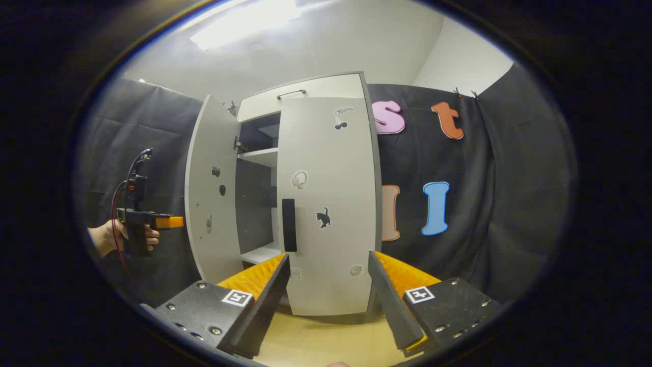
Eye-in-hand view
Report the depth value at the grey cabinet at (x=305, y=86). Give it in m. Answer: 0.523 m
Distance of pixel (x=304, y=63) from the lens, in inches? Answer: 59.2 in
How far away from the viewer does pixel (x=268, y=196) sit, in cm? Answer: 82.1 cm
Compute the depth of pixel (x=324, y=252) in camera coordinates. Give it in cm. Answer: 42.9 cm
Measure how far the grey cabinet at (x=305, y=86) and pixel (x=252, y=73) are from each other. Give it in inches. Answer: 69.7 in
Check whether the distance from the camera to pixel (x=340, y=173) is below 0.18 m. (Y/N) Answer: N
